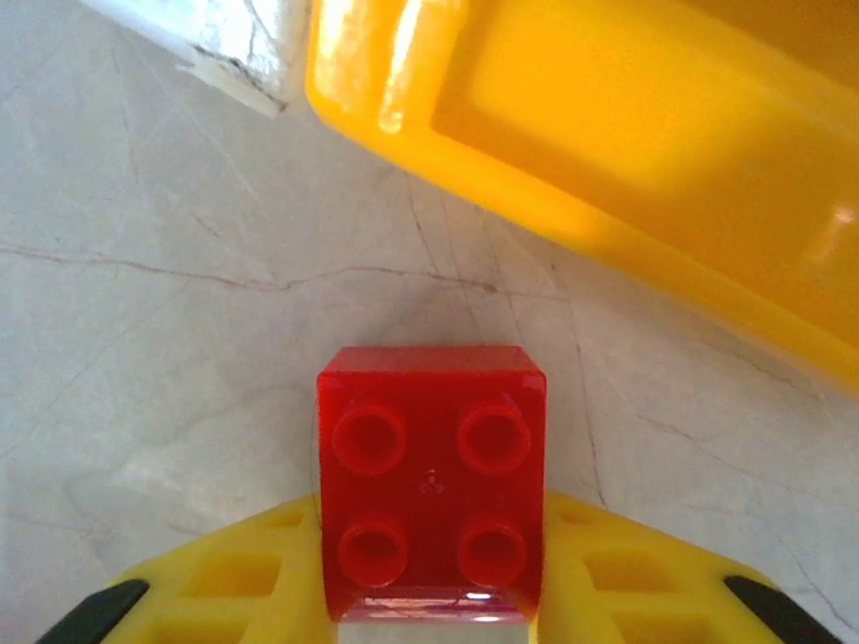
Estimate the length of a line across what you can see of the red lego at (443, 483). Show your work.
True size ~ 3.0 cm
Endpoints: (321, 483), (542, 483)
Apparent size = 542 - 321 = 221 px
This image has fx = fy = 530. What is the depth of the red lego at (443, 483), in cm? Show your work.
Distance = focal length * true size / apparent size = 530 * 3.0 / 221 = 7.2 cm
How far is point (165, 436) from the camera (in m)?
0.10
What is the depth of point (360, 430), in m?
0.07
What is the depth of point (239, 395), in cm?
9.7
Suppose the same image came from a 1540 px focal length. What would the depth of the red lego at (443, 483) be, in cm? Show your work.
Distance = focal length * true size / apparent size = 1540 * 3.0 / 221 = 20.9 cm
